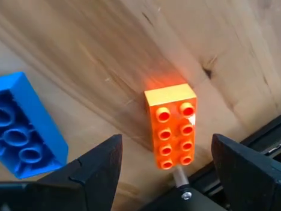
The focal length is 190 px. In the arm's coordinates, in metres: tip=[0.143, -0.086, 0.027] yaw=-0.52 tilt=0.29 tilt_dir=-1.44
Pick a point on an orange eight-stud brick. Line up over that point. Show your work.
Orange eight-stud brick: at (172, 133)
Going straight down, the gripper lands at: (162, 120)
Gap right in the picture ≈ 0.007 m
Gap up in the picture ≈ -0.013 m
Picture right, in the arm's axes = (cos(yaw), sin(yaw)) = (cos(-0.52), sin(-0.52)) = (0.868, -0.497)
Picture up, in the arm's axes = (-sin(yaw), cos(yaw)) = (0.497, 0.868)
Move = gap right × picture right + gap up × picture up = 0.007 × (0.868, -0.497) + (-0.013) × (0.497, 0.868) = (0.000, -0.015) m
New position = tip + move = (0.143, -0.086) + (0.000, -0.015) = (0.143, -0.101) m
Distance to move = √(0.000² + (-0.015)²) = 0.015 m
Already lined up (within 0.02 m)? 0.015 < 0.02, so yes
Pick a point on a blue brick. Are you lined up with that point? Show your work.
Blue brick: at (12, 123)
Going straight down, the gripper lands at: (162, 120)
Gap right in the picture ≈ -0.087 m
Gap up in the picture ≈ 0.009 m
Picture right, in the arm's axes = (cos(yaw), sin(yaw)) = (cos(-0.52), sin(-0.52)) = (0.868, -0.497)
Picture up, in the arm's axes = (-sin(yaw), cos(yaw)) = (0.497, 0.868)
Move = gap right × picture right + gap up × picture up = -0.087 × (0.868, -0.497) + 0.009 × (0.497, 0.868) = (-0.071, 0.051) m
New position = tip + move = (0.143, -0.086) + (-0.071, 0.051) = (0.072, -0.035) m
Distance to move = √((-0.071)² + 0.051²) = 0.087 m
Lined up (within 0.02 m)? 0.087 ≥ 0.02, so no
